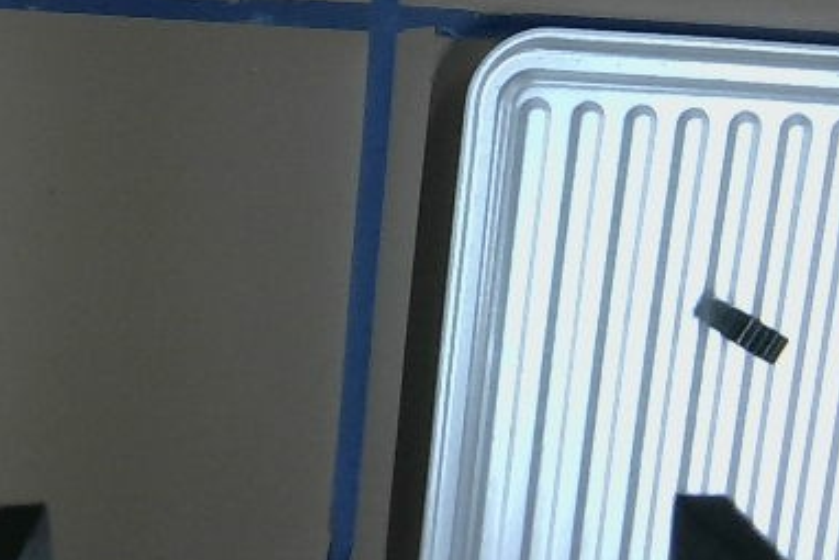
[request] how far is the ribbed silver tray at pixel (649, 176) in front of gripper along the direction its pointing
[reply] 22.4 cm.
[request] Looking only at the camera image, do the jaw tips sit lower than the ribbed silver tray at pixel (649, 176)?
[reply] Yes.
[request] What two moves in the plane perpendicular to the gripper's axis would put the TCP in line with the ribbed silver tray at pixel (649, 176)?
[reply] Right: 12.5 cm, up: 2.5 cm.
